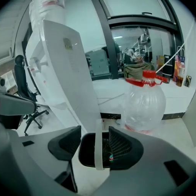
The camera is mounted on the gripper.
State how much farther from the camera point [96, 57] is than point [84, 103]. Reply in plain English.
Around 48.4 centimeters deeper.

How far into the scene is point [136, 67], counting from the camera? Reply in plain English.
About 41.1 centimeters.

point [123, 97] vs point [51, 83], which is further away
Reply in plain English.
I think point [123, 97].

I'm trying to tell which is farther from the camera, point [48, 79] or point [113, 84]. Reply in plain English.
It's point [113, 84].

